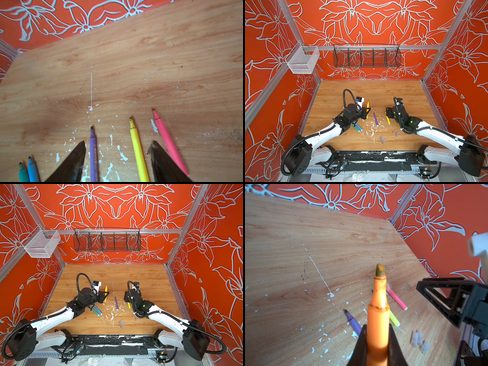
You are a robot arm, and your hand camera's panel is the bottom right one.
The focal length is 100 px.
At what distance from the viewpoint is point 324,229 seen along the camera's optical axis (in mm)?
378

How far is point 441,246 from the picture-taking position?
559 millimetres

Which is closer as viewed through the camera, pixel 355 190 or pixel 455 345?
pixel 455 345

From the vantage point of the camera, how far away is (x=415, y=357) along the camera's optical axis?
0.918 feet

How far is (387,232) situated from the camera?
0.593 metres

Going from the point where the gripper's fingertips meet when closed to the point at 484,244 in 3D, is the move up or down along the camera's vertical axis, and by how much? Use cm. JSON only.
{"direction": "up", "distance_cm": 9.0}

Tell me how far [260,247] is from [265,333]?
0.599 ft

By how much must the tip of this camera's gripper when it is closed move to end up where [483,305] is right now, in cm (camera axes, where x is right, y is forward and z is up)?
(14.7, 2.8, 1.0)

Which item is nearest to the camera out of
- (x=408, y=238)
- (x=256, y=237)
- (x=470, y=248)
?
(x=470, y=248)

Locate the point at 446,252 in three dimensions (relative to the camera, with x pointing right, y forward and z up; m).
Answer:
(0.460, 0.548, 0.121)

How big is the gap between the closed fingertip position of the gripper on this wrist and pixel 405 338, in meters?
0.263

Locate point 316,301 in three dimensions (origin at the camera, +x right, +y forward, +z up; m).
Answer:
(-0.114, 0.250, -0.056)

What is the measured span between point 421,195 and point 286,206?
0.688 metres

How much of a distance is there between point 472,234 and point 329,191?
0.690 meters

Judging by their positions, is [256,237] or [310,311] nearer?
[310,311]

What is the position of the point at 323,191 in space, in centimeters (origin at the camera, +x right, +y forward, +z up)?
(-17.8, 42.9, 32.3)

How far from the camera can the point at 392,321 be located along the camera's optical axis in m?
0.305

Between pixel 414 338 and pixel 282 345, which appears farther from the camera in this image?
pixel 414 338

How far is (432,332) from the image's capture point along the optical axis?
352mm

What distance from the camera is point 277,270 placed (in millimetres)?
247

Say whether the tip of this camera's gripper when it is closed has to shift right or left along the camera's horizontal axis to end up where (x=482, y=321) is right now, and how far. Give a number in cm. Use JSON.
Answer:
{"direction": "right", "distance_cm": 14.7}

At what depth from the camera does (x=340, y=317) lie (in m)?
0.253

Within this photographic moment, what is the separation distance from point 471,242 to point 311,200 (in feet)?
1.792

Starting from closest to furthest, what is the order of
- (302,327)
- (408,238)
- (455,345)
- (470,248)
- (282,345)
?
(470,248) → (282,345) → (302,327) → (455,345) → (408,238)

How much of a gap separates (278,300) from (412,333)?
358 millimetres

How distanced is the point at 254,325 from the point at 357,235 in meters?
0.381

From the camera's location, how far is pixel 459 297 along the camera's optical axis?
144 mm
